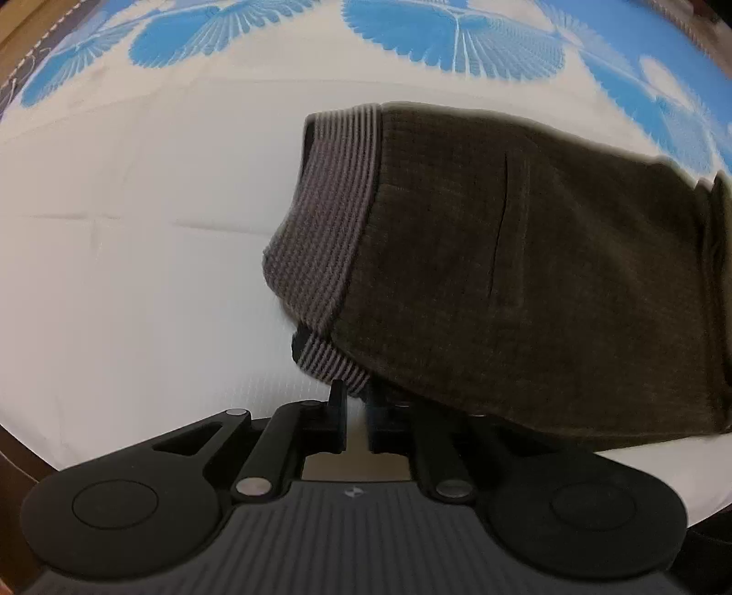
Could you estimate how far the spot at 484,550 is from the camera?
4.2 cm.
What's the z-distance of the spot at 147,415 from the camera?
16.8 cm.
Seen from the camera, which is farther off, the spot at 175,311 or the spot at 372,559?
The spot at 175,311.
how far away is the spot at 320,391 from the spot at 372,559
13.1 cm.
Which is closest to the camera between the spot at 79,256 and the spot at 359,40?
The spot at 79,256.
What's the camera's distance to the spot at 320,391?
17.1 cm.
What's the distance between the spot at 484,550 and the spot at 147,415?
19.4 cm.
